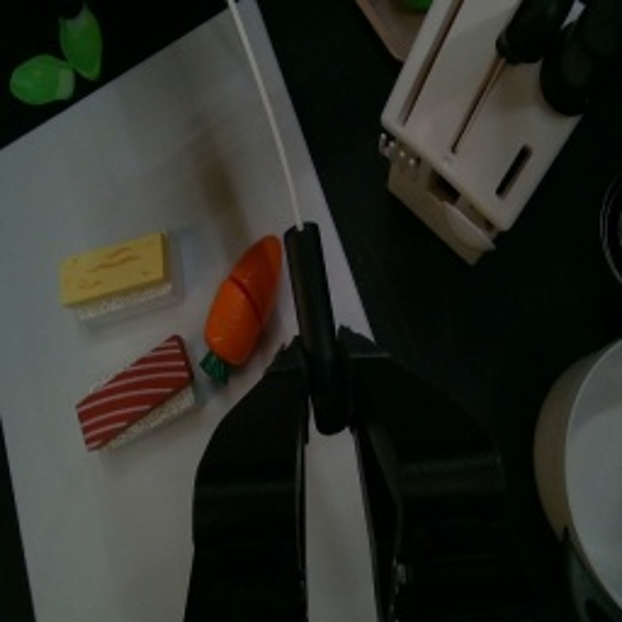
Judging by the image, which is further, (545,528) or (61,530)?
(61,530)

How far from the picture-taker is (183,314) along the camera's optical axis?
29.3 centimetres

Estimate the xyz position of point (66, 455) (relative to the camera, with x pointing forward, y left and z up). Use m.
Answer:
(0.286, 0.184, -0.081)

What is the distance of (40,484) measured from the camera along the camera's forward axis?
28.5 cm

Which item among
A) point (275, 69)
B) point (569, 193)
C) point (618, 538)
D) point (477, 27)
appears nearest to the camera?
point (477, 27)

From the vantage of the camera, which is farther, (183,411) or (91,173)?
(91,173)

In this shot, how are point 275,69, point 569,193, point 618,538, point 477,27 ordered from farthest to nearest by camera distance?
point 275,69 → point 569,193 → point 618,538 → point 477,27

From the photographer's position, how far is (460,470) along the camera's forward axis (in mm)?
72

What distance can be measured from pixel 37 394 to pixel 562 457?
0.360m

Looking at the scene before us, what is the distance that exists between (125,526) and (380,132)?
0.954ft

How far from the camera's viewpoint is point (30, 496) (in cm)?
28.4

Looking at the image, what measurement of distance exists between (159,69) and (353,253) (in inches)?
8.37

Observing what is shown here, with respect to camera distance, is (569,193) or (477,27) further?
(569,193)

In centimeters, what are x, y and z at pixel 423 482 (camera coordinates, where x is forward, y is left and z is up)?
(7.2, -2.2, -2.4)

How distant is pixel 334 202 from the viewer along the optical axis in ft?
0.958

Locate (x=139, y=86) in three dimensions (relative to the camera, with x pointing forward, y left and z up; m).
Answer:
(0.330, 0.149, 0.148)

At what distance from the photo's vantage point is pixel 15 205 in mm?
326

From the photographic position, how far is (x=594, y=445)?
9.61 inches

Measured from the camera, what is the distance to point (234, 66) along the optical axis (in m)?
0.322

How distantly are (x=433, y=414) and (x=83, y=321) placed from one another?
0.933 feet

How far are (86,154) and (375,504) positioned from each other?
33.5 cm

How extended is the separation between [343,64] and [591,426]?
267 millimetres

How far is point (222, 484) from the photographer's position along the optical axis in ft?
0.239
